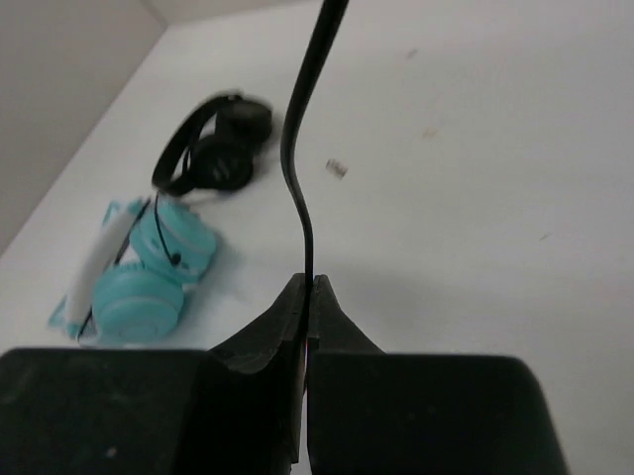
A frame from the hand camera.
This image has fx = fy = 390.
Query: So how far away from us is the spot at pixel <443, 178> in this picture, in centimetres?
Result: The spot at pixel <443, 178> appears at a camera distance of 34.4 centimetres.
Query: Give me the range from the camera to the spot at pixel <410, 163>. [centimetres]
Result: The depth of the spot at pixel <410, 163> is 36.7 centimetres.
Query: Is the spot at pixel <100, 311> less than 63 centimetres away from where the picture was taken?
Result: Yes.
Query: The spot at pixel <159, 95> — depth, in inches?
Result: The spot at pixel <159, 95> sits 25.6 inches from the camera.
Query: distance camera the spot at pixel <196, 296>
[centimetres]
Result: The distance from the camera to the spot at pixel <196, 296> is 39.9 centimetres.
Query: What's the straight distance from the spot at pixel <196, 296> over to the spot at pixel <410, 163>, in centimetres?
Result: The actual distance between the spot at pixel <196, 296> and the spot at pixel <410, 163> is close to 25.2 centimetres.
